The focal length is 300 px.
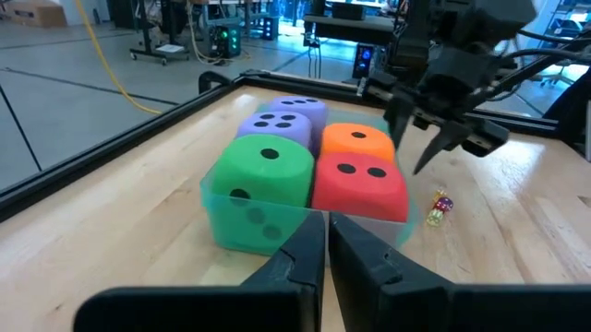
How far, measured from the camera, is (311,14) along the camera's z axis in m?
1.096

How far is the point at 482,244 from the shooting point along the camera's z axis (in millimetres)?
312

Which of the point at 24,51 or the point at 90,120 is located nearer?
the point at 90,120

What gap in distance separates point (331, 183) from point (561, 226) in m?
0.326

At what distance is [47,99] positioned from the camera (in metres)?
2.650

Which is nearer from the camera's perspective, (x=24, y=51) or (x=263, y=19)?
(x=24, y=51)

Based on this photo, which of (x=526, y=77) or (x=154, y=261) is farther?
(x=526, y=77)

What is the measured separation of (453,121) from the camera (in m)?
0.360

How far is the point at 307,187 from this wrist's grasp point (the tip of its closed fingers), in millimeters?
125

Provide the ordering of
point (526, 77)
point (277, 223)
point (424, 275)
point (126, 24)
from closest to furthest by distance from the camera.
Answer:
point (424, 275), point (277, 223), point (526, 77), point (126, 24)

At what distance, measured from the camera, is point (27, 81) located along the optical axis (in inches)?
116.64

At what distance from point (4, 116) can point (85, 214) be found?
113.31 inches

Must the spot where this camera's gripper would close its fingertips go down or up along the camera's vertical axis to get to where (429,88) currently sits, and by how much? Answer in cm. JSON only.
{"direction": "up", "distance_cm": 12.0}

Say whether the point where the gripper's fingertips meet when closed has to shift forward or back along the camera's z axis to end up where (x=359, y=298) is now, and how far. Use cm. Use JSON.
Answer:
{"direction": "back", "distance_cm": 3.7}

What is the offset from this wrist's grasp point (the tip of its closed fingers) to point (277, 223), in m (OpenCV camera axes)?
(-0.026, 0.023, 0.124)

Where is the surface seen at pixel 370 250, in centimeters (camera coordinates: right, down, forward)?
(1.8, 2.0, 7.4)

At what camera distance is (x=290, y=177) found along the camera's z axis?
0.736ft

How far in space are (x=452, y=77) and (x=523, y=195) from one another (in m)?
0.212

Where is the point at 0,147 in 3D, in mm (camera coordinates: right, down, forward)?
(-1909, -142, 1901)

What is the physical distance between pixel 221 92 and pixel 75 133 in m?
2.086

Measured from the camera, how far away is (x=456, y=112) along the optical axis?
0.371 meters

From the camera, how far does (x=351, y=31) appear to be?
41.81 inches

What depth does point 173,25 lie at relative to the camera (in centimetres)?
432.4

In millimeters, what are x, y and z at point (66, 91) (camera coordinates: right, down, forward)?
(-2230, -748, 2853)

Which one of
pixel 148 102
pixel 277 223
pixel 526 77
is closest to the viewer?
pixel 277 223

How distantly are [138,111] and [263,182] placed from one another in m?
2.811

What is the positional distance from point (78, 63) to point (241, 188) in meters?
4.579
